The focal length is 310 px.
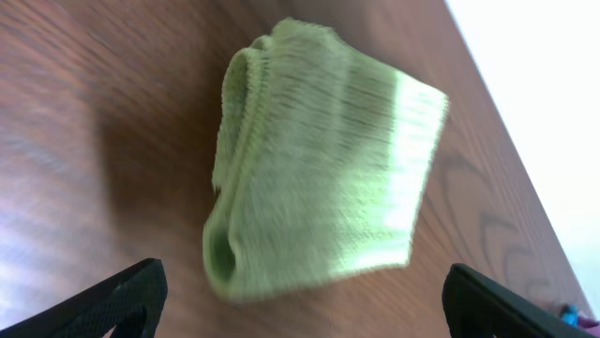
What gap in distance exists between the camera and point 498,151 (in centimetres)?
33.9

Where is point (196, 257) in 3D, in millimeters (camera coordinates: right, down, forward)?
(-56, 47, 161)

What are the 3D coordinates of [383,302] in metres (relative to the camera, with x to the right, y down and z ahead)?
(0.069, 0.112, 0.256)

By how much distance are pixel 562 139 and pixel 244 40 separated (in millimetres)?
379

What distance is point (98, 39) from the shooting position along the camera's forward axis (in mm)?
126

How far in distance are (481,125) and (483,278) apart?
0.278m

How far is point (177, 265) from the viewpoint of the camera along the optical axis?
6.13 inches

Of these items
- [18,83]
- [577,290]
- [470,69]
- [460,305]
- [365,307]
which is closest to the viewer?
[460,305]

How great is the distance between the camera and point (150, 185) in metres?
0.144

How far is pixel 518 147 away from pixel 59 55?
1.442 ft

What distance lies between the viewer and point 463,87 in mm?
285

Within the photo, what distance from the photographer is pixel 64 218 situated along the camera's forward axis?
12.7 cm

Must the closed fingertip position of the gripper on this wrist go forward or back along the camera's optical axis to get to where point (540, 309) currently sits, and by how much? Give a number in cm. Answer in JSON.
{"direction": "back", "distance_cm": 3.0}

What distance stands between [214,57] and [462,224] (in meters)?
0.289

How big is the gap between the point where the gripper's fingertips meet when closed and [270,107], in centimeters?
6.8

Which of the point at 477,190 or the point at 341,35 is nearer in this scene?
the point at 341,35

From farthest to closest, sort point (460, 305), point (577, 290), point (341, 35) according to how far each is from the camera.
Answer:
point (577, 290) > point (341, 35) > point (460, 305)

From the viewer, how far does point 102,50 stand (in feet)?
0.417

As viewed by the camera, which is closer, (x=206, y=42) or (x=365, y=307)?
(x=206, y=42)

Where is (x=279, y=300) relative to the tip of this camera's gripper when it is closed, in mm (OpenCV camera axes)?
(-14, 51, 100)

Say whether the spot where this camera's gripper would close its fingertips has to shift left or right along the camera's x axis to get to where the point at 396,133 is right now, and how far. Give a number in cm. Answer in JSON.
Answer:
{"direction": "right", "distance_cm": 5.8}

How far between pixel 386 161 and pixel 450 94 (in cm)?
13.9

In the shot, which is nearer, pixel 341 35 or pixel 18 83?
pixel 18 83

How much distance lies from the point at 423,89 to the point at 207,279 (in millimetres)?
174

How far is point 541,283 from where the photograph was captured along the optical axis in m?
0.476

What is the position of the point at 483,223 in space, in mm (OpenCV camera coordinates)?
(203, 61, 340)

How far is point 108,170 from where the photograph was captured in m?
0.133
